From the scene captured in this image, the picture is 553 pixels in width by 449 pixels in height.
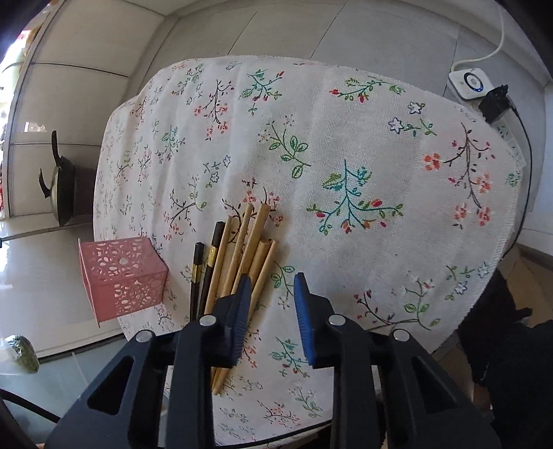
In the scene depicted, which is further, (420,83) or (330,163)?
(420,83)

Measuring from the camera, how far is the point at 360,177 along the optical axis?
11.4 centimetres

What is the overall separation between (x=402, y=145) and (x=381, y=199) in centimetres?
3.4

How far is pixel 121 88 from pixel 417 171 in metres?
1.29

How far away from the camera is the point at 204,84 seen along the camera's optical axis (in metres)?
0.17

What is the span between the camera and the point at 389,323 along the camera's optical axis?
0.361 feet

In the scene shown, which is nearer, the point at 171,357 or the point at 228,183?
the point at 171,357

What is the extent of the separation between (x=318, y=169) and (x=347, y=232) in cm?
4.3

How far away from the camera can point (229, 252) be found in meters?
0.17

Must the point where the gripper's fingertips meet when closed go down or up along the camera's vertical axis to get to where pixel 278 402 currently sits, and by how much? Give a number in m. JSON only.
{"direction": "down", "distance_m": 0.143}

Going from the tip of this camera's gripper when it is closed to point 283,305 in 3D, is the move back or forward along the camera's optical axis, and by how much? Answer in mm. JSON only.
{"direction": "forward", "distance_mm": 21}

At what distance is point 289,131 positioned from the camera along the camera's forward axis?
13.4cm

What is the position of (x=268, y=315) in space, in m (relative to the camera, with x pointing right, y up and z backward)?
(-0.004, -0.069, -0.158)

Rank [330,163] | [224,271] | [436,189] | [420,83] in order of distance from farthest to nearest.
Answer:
1. [420,83]
2. [224,271]
3. [330,163]
4. [436,189]

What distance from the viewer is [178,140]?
19.8 cm

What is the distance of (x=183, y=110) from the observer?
193 mm

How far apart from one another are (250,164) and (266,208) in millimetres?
37

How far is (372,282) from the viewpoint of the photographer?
11.6cm

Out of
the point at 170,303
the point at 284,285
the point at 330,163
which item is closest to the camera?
the point at 330,163

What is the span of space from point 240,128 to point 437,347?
0.22 meters

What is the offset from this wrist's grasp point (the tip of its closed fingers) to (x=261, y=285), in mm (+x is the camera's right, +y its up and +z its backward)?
(-10, -6, -25)

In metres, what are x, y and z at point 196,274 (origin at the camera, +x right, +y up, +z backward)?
(-0.073, -0.044, -0.192)

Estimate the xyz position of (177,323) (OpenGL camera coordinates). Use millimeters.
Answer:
(-125, -124, -238)

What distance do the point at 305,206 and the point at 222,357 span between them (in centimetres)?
10.1

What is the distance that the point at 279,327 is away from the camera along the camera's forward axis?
0.504 feet

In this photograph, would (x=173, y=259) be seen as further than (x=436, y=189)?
Yes

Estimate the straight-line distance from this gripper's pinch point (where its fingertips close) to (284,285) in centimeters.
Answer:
2.2
